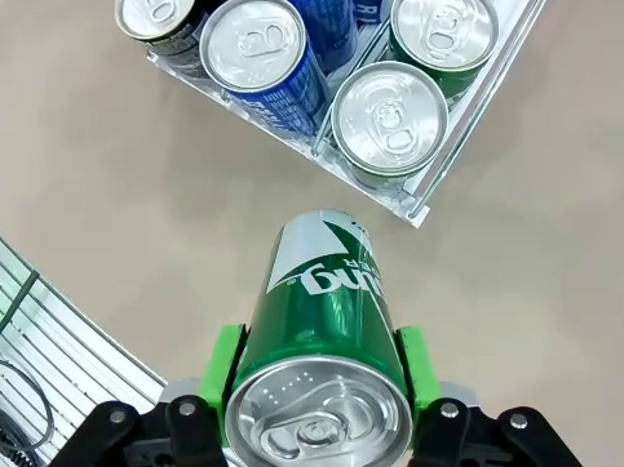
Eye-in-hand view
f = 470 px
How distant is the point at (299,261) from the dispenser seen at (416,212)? 17.9 cm
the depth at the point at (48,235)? 38.1 cm
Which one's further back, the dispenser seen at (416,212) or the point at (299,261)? The dispenser seen at (416,212)
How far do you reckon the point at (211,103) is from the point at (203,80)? 2.1 cm
